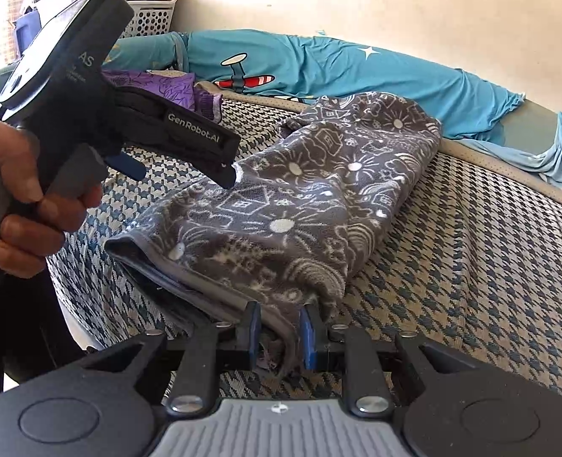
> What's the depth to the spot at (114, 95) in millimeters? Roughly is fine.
147 mm
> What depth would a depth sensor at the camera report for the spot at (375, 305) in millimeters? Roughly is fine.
239 mm
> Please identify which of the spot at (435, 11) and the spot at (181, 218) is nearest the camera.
The spot at (181, 218)
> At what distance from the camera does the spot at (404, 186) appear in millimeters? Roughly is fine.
330 mm
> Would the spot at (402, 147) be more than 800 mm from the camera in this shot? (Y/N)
N
